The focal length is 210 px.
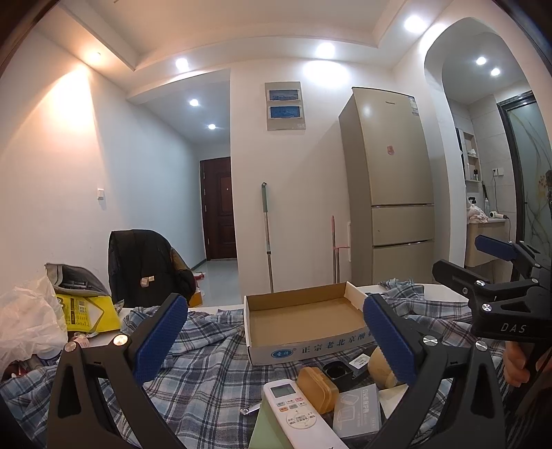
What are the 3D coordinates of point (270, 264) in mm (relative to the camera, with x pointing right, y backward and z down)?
(-41, -1689, 249)

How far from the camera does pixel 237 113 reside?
1612 mm

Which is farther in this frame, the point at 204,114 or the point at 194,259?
the point at 194,259

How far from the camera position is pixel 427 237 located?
1184 millimetres

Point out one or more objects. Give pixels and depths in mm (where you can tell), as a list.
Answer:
- black jacket (145,266): 1217 mm
- white plastic bag (28,321)
- small black cup (336,371): 208 mm
- empty cardboard box (304,319): 395 mm
- orange case (317,389): 175 mm
- fridge (390,187): 1163 mm

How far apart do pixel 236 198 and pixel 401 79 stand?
2.040 meters

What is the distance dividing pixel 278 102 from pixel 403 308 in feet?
5.892

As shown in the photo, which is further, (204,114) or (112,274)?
(204,114)

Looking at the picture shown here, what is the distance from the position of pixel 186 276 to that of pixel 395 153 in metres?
1.609

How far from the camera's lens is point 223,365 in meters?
0.257

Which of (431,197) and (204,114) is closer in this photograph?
(431,197)

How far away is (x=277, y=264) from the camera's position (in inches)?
67.16

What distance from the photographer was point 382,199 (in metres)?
1.176

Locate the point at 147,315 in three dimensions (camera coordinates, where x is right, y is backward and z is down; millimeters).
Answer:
(-293, -393, 188)

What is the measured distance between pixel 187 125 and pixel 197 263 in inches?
99.17

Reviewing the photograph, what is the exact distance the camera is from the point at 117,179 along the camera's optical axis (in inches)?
66.03

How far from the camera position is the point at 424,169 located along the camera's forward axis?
1134mm

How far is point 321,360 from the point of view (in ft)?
0.885
